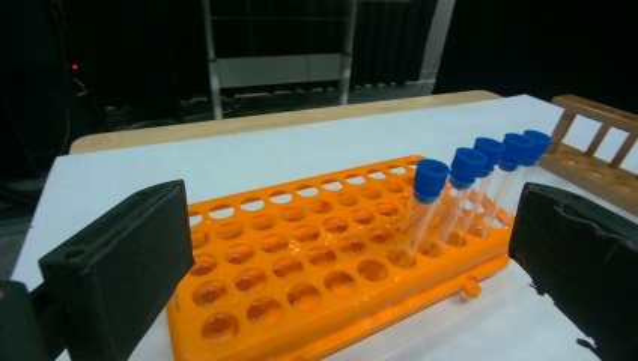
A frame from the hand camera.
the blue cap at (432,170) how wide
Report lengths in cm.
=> ~1.4 cm.
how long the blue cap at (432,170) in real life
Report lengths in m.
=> ~0.021 m.
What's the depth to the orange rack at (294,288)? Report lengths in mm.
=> ~183 mm.
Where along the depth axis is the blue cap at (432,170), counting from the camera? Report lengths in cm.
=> ~16.0 cm.
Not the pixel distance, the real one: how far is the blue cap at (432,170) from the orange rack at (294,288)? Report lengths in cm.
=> ~9.8 cm.
